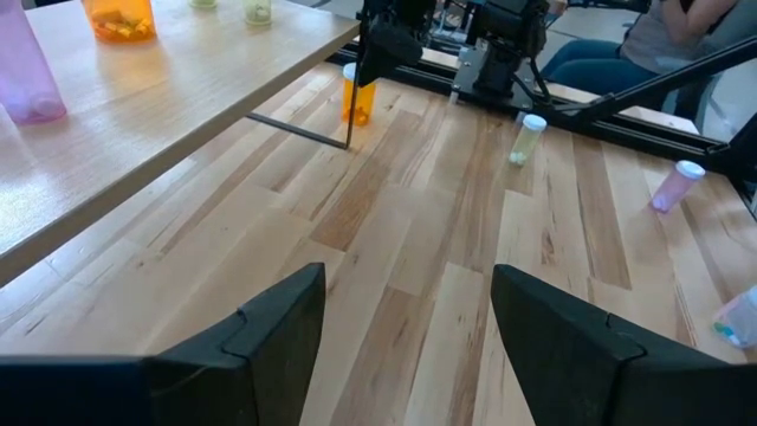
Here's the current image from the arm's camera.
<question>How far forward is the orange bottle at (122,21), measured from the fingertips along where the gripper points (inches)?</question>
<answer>7.5 in</answer>
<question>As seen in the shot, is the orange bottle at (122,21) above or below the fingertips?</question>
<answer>above</answer>
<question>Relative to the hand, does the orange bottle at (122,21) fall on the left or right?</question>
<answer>left</answer>
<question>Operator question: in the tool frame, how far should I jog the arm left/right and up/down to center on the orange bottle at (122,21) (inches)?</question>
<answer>left: 7.4 in / up: 3.6 in</answer>
